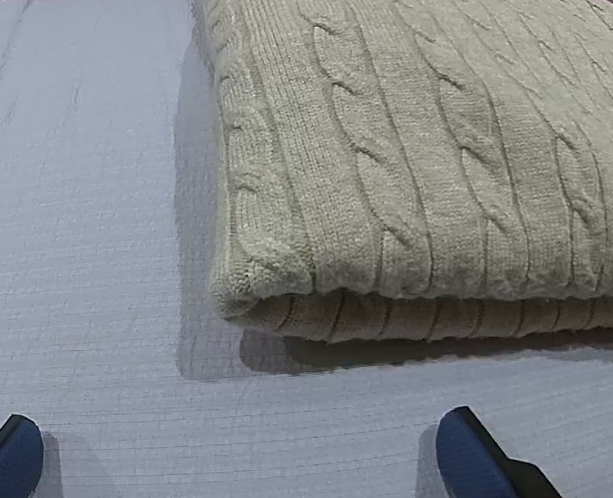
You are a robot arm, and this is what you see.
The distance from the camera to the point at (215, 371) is 4.8 in.
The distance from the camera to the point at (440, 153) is 4.7 in.
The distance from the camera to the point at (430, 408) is 4.9 in.
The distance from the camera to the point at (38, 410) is 4.1 in.
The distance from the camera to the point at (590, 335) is 5.8 in.
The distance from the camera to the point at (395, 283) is 4.2 in.
